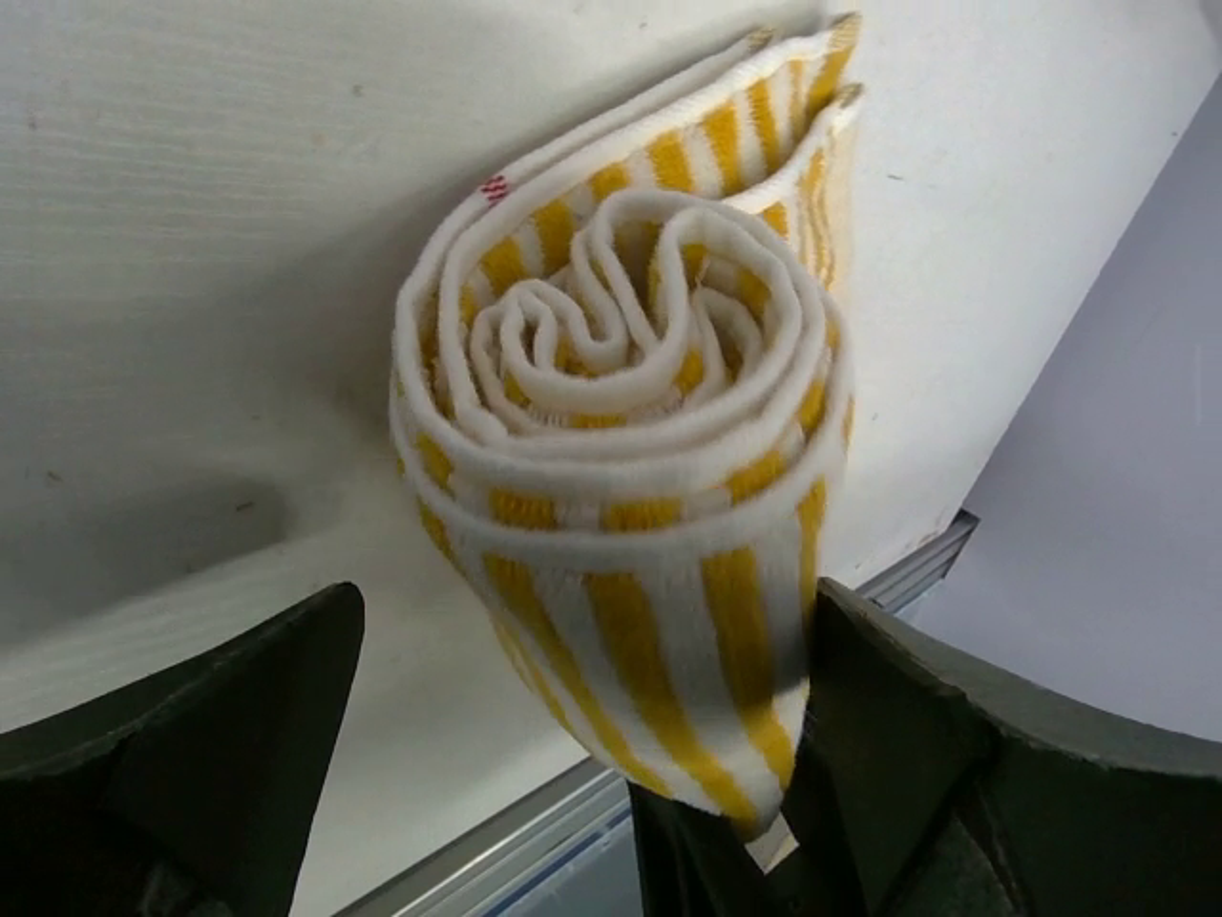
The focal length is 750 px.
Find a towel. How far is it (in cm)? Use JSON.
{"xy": [621, 392], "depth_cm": 11.6}
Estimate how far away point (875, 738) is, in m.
0.108
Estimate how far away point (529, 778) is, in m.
0.315
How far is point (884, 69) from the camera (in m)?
0.217
